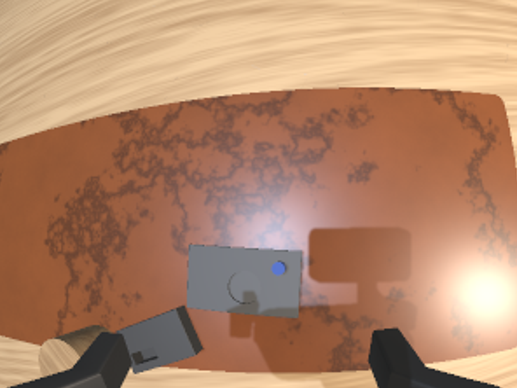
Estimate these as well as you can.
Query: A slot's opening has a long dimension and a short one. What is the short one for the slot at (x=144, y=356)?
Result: 0.01 meters.
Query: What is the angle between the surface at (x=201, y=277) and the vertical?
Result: 90 deg.
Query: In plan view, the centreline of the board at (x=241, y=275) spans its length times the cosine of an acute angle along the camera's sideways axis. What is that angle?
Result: 4 deg.
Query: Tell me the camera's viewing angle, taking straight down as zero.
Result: 13 deg.
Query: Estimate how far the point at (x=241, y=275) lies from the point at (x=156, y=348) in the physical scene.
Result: 0.10 meters.
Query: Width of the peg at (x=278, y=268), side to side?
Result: 0.01 meters.
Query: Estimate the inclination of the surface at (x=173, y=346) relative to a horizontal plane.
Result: 0 deg.
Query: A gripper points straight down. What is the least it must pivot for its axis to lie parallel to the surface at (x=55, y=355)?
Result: 90 deg.
